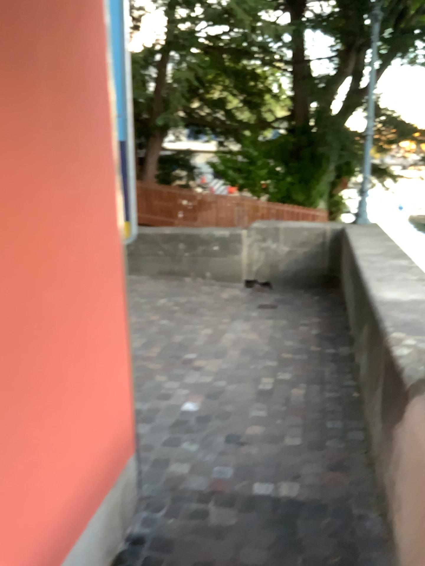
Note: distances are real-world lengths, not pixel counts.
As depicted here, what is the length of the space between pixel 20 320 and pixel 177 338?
295cm

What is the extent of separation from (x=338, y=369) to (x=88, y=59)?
268 cm

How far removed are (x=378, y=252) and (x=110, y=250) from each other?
2927 mm

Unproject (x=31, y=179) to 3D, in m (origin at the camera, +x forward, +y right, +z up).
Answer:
(1.18, -0.45, 0.24)

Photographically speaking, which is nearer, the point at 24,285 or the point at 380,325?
the point at 24,285

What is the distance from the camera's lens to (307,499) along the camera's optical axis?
205cm

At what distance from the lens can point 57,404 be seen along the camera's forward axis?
135cm

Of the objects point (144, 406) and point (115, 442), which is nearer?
point (115, 442)

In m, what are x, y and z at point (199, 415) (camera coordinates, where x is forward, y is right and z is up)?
(2.77, -0.07, -0.81)

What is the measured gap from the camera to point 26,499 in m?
1.21

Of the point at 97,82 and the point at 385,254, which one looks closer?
the point at 97,82

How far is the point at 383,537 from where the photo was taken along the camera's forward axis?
1.82 m

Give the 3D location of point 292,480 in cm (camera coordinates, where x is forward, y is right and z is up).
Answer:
(218, 37, -93)

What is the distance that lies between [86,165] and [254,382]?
214 cm

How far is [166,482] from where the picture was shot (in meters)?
2.18

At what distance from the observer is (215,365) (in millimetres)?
3514

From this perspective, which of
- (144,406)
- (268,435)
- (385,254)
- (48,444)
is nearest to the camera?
(48,444)

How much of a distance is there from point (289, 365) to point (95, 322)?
2198 mm

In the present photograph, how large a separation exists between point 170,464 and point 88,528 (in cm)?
76

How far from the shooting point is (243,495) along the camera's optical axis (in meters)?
2.08

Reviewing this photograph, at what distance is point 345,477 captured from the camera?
2.19 meters

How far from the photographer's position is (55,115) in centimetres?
128

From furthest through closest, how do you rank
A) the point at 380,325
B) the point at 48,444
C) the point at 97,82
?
the point at 380,325
the point at 97,82
the point at 48,444
